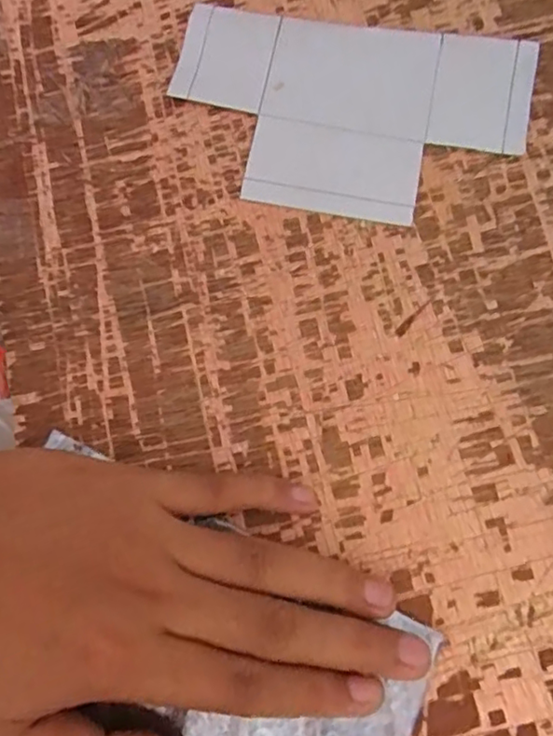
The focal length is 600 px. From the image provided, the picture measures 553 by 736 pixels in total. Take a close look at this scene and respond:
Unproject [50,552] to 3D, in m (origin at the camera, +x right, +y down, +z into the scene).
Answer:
(-0.076, 0.062, 0.199)

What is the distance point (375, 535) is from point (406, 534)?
1.2 centimetres

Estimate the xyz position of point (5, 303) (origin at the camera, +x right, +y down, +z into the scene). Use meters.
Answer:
(-0.121, -0.029, 0.262)

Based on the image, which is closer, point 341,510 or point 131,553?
point 131,553

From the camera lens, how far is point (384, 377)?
9.98 inches

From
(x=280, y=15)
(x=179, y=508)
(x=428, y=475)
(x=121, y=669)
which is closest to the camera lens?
(x=121, y=669)

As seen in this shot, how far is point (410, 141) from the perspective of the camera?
0.924 ft

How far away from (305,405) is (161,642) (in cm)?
10.4

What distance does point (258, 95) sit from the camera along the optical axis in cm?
28.8

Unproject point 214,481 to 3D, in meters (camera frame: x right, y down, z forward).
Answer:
(-0.023, 0.043, 0.226)

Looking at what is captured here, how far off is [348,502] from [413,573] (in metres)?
0.04

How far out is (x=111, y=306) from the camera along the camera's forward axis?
0.861 feet

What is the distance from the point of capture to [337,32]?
300 mm

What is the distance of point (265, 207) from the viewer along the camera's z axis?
27.5 centimetres

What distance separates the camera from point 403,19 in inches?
12.02

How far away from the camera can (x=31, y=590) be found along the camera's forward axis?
0.631 feet

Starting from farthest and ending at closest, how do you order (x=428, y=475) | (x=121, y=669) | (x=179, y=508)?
(x=428, y=475) > (x=179, y=508) > (x=121, y=669)

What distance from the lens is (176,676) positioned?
0.20 metres

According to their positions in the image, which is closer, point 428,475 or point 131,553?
point 131,553

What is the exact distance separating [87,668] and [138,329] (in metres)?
0.13

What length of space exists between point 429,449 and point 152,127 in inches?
7.82

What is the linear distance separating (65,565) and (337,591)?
0.10 meters

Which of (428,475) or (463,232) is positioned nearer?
(428,475)
